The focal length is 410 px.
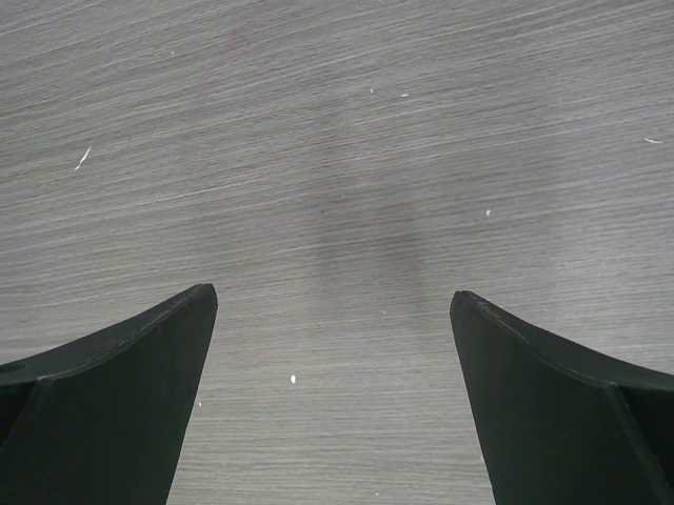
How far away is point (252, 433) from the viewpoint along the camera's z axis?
30.2 centimetres

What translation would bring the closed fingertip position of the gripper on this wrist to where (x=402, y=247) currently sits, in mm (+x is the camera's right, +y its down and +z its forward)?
(44, -21, 118)

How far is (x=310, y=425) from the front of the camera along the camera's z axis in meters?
0.290

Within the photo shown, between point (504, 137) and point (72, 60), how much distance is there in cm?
33.1

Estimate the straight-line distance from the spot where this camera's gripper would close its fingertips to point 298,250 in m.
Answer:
0.139

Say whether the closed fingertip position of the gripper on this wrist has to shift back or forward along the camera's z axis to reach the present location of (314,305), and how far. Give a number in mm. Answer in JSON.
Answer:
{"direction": "forward", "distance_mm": 135}

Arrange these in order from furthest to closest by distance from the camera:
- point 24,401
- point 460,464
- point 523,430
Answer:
point 460,464
point 523,430
point 24,401

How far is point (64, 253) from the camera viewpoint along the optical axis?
335mm

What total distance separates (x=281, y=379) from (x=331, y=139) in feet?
0.560

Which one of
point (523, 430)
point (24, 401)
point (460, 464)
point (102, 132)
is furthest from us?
point (102, 132)

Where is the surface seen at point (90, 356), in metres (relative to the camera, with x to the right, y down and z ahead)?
(-0.051, 0.021, 0.084)

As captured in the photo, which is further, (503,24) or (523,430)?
(503,24)

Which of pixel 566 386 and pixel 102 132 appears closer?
pixel 566 386

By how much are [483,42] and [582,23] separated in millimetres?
54

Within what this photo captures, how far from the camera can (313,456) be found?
0.955 feet

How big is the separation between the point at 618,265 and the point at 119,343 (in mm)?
257

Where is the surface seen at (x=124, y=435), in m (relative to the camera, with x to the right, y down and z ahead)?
(-0.047, 0.040, 0.089)

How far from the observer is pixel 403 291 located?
0.269 metres

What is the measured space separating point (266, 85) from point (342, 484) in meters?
0.283

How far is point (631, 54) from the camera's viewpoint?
229mm

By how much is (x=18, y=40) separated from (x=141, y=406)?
1.257ft

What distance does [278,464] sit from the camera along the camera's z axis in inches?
11.74

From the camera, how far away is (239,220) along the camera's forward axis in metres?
0.295

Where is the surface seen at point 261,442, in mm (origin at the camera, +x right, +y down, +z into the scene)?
(-56, 140, 301)

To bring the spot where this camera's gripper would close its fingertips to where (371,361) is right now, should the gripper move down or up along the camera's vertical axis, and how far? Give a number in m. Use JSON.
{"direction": "down", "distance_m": 0.056}

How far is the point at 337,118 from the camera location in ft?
0.895

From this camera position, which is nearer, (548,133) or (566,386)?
(566,386)
